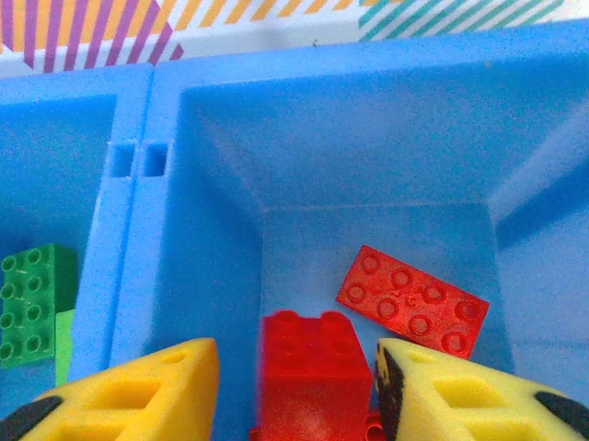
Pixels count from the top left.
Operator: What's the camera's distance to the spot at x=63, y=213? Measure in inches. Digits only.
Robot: 7.8
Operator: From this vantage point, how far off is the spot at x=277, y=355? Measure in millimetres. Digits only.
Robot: 97
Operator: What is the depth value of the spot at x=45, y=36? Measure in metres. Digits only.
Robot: 0.173
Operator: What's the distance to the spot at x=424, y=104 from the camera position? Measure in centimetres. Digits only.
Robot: 11.6
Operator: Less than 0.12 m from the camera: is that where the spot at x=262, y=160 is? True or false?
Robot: False
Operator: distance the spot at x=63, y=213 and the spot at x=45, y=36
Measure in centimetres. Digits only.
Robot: 9.0
